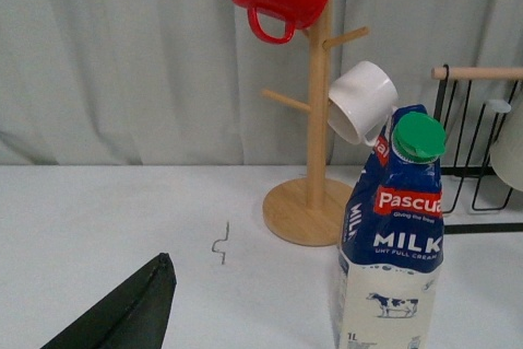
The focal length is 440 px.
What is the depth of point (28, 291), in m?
0.426
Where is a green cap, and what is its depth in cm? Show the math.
Location: (419, 134)
Edge pixels: (393, 137), (444, 137)
Apparent size = 444 - 393 = 51 px
True size ≈ 3.1 cm
Depth = focal length * true size / apparent size = 440 * 3.1 / 51 = 26.7 cm
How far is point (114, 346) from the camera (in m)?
0.074
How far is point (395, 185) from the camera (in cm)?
27.2
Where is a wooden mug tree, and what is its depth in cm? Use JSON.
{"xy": [302, 209], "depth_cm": 52.3}
